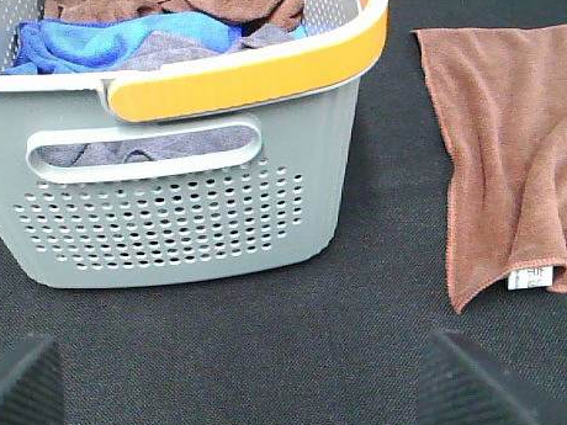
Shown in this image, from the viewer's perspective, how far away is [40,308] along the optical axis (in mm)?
412

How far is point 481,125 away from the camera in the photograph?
1.715ft

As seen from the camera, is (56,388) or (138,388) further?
(138,388)

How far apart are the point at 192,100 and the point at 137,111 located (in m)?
0.026

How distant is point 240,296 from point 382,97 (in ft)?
0.788

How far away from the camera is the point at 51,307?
41.3cm

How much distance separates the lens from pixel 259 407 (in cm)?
36.8

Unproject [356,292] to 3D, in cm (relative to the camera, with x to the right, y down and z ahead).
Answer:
(5.0, 5.5, 42.1)

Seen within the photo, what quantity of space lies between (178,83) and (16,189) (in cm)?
12.4

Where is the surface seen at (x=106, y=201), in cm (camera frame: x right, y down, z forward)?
(-10.1, -0.6, 34.2)

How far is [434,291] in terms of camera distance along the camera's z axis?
421 mm

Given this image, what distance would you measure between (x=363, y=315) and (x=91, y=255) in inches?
7.18

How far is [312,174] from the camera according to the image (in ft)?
1.185

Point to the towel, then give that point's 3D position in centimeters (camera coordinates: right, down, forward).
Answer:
(550, 164), at (19.6, -3.5, 47.0)

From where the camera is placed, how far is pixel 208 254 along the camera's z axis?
39.4cm

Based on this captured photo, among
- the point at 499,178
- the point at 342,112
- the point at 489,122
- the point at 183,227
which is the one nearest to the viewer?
the point at 342,112

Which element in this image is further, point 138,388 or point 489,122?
point 489,122

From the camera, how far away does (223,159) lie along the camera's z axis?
324 mm
